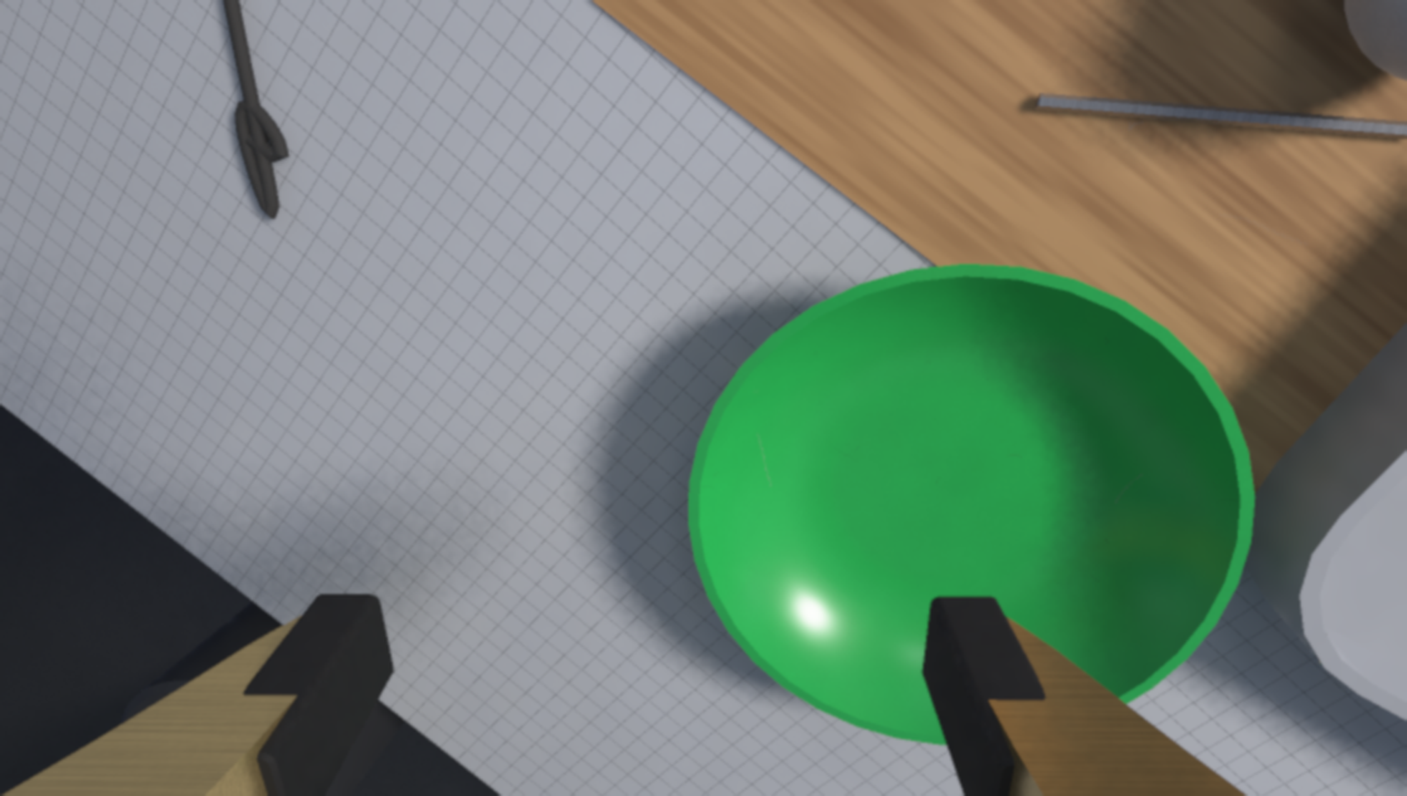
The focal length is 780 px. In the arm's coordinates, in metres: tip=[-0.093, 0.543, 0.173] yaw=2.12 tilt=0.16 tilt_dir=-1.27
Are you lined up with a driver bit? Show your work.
Driver bit: at (1223, 115)
Spot straight below the gripper: (740, 409)
Gap right in the image: about 0.110 m
Gap up in the image: about 0.073 m
Image right, in the arm's axes = (cos(yaw), sin(yaw)) = (cos(2.12), sin(2.12)) = (-0.522, 0.853)
Image up, in the arm's axes = (-sin(yaw), cos(yaw)) = (-0.853, -0.522)
Move = gap right * image right + gap up * image up = 0.110 * (-0.522, 0.853) + 0.073 * (-0.853, -0.522) = (-0.120, 0.056) m
Goal = tip + move = (-0.093, 0.543) + (-0.120, 0.056) = (-0.213, 0.599) m
Distance to move = sqrt((-0.120)^2 + 0.056^2) = 0.132 m
Lined up (within 0.02 m)? 0.132 >= 0.02, so no
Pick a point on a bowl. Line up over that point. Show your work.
Bowl: at (968, 486)
Spot straight below the gripper: (740, 409)
Gap right in the image: about 0.063 m
Gap up in the image: about -0.027 m
Image right, in the arm's axes = (cos(yaw), sin(yaw)) = (cos(2.12), sin(2.12)) = (-0.522, 0.853)
Image up, in the arm's axes = (-sin(yaw), cos(yaw)) = (-0.853, -0.522)
Move = gap right * image right + gap up * image up = 0.063 * (-0.522, 0.853) + (-0.027) * (-0.853, -0.522) = (-0.010, 0.068) m
Goal = tip + move = (-0.093, 0.543) + (-0.010, 0.068) = (-0.103, 0.611) m
Distance to move = sqrt((-0.010)^2 + 0.068^2) = 0.069 m
Lined up already (within 0.02 m)? 0.069 >= 0.02, so no
